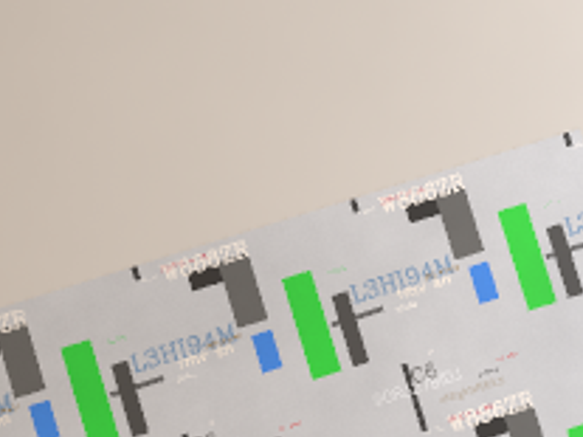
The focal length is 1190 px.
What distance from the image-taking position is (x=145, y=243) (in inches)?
14.76

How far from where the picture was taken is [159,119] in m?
0.376

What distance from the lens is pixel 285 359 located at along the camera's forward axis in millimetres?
375

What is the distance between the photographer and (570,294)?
37.8 centimetres

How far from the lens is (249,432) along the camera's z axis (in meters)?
0.374

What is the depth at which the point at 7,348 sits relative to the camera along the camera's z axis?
372 mm
